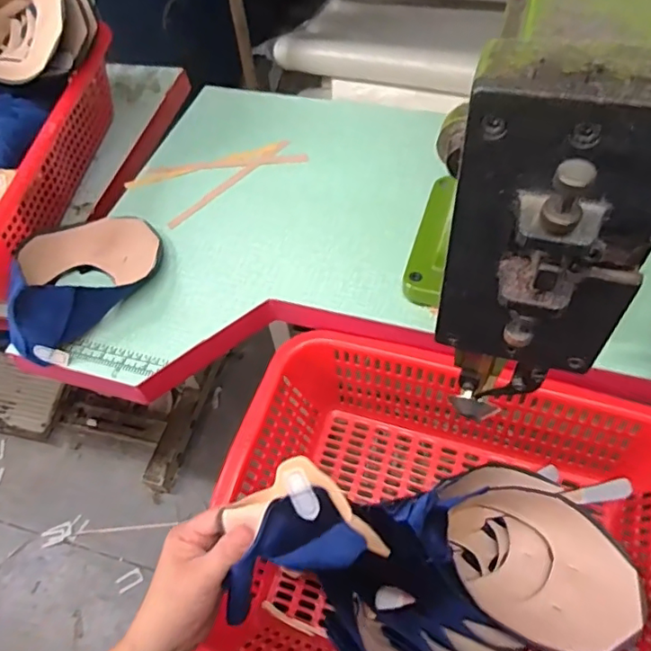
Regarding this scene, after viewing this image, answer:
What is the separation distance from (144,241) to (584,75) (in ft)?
1.75

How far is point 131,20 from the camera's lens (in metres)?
1.37

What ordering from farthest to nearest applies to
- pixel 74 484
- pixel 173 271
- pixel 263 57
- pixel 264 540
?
pixel 263 57 → pixel 74 484 → pixel 173 271 → pixel 264 540

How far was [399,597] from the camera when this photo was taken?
46.1cm

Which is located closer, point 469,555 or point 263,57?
point 469,555

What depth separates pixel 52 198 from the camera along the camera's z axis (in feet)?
2.15

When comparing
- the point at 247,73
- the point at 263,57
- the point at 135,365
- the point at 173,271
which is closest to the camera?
the point at 135,365

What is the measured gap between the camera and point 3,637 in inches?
43.10

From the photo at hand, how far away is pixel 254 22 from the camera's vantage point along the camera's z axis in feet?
7.24

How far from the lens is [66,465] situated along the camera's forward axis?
1264 millimetres

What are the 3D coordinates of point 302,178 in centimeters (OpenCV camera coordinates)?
(-2.9, -18.7, 70.1)

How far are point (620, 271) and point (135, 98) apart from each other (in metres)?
0.78

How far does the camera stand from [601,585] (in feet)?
1.59

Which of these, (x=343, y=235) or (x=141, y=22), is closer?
(x=343, y=235)

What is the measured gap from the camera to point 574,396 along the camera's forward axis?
52.9 centimetres

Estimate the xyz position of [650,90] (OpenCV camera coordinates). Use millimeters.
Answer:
(97, -70, 164)

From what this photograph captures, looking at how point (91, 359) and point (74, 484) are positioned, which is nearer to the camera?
point (91, 359)

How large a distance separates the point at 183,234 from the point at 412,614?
47.4 centimetres

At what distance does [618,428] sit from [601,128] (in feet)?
1.45

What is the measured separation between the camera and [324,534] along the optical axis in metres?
0.38

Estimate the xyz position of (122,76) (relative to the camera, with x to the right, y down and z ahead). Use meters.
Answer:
(-0.309, -0.379, 0.838)

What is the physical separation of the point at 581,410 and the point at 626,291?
0.35 metres
